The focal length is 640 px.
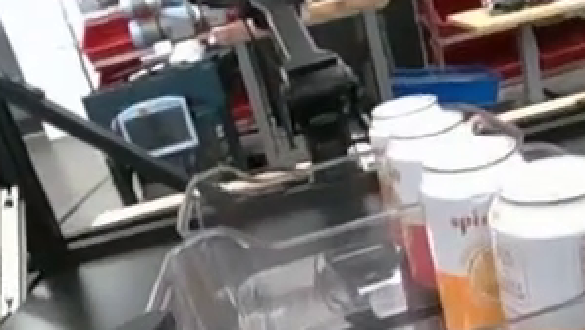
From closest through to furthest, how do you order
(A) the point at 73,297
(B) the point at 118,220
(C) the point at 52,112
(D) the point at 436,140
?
1. (D) the point at 436,140
2. (A) the point at 73,297
3. (C) the point at 52,112
4. (B) the point at 118,220

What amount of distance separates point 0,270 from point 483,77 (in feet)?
8.12

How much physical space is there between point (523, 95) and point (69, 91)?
10.512 ft

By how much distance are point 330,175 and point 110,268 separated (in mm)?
275

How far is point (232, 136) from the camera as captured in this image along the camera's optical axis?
3.05 m

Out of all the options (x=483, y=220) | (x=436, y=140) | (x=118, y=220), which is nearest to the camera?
(x=483, y=220)

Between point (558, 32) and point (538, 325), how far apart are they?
135.55 inches

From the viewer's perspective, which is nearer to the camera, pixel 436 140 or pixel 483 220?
pixel 483 220

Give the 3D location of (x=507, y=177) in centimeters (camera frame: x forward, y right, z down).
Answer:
(30.7, 10.6, 0.6)

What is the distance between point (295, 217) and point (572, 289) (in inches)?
17.98

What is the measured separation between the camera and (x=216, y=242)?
0.44 metres

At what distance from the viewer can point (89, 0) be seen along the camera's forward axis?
3864mm

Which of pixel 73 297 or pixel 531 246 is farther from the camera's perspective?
pixel 73 297

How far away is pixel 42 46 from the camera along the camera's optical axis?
15.673 ft

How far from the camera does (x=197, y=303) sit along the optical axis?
1.304 feet

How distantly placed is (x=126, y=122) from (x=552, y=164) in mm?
2736

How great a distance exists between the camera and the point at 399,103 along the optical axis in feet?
1.82

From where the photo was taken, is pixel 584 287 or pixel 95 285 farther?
pixel 95 285

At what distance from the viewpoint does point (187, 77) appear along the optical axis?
296.6 cm

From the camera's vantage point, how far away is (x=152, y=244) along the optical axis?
0.78m

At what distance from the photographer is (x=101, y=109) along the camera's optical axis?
9.857ft

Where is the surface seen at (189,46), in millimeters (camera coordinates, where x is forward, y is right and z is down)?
(3042, -464, -537)

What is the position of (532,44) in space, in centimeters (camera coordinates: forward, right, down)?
(293.0, 111.7, -55.7)
